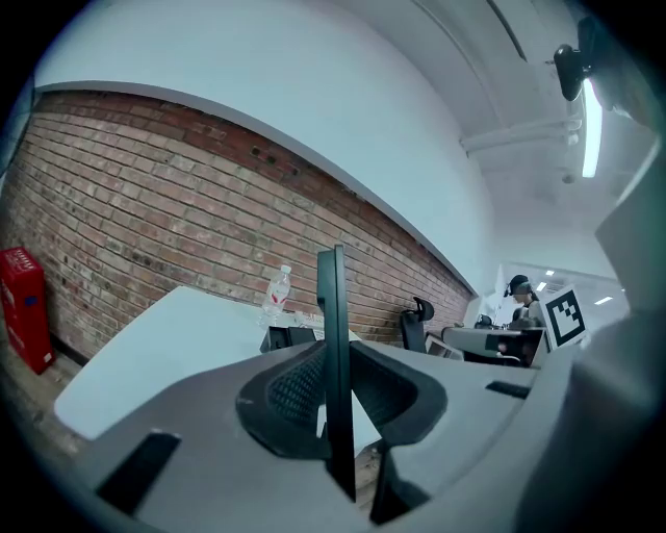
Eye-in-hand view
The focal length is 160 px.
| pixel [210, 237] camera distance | 53 cm. |
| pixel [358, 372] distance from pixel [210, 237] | 69 cm. |
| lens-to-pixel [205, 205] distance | 50 cm. |
